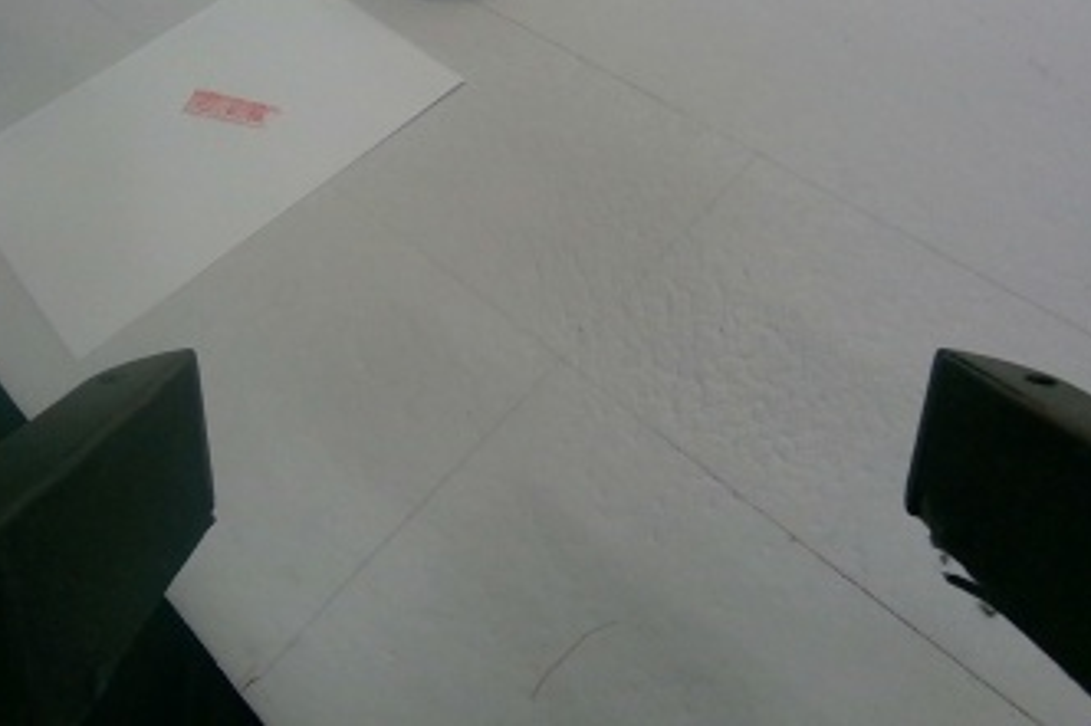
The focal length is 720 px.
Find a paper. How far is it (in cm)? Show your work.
Pixel: (123, 185)
Opposite edges: (10, 264), (365, 15)
Span in the image = √((365 − 10)² + (264 − 15)²) = 434 px
Real span ≈ 14.6 cm
Depth = focal length × real span ÷ span in the image = 720 × 14.6 ÷ 434 = 24.2 cm
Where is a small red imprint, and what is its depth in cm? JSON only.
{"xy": [215, 106], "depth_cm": 24.6}
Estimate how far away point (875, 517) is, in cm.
16.2
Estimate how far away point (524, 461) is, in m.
0.176
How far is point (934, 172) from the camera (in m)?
0.207
